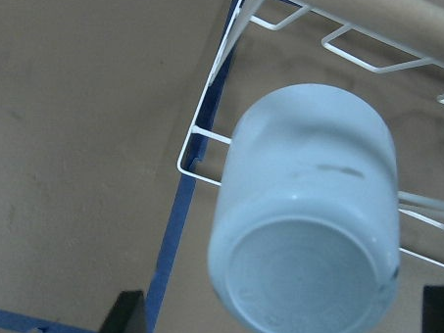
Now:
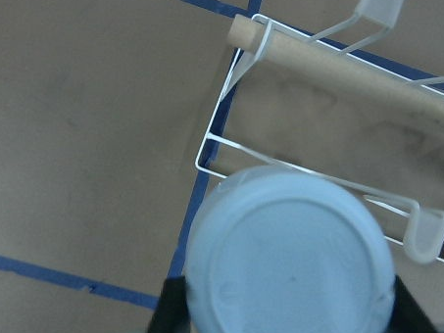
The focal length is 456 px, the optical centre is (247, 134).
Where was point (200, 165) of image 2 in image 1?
[183, 167]
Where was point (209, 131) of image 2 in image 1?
[194, 124]
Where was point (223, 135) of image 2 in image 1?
[213, 129]
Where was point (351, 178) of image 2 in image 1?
hidden
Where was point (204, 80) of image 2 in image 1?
[188, 59]
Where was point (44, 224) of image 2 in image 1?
out of view
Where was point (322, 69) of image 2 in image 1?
[376, 6]
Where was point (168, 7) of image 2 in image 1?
out of view
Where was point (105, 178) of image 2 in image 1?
[60, 186]
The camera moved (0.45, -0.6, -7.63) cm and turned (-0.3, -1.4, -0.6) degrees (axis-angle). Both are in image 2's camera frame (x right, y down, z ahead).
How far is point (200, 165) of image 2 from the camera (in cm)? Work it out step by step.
Match in image 1: (183, 167)
Lens distortion: small
Without the rotation = (183, 167) rotated by (0.3, 1.4, 0.6) degrees = (194, 164)
Parallax in x = 194 - 200 = -6 px, too small to triangulate
Depth ≈ 35.5 cm
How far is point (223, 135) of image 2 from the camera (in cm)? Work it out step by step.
Match in image 1: (213, 129)
Lens distortion: small
Without the rotation = (213, 129) rotated by (0.3, 1.4, 0.6) degrees = (224, 126)
Parallax in y = 126 - 135 = -9 px, too small to triangulate
Depth ≈ 35.9 cm
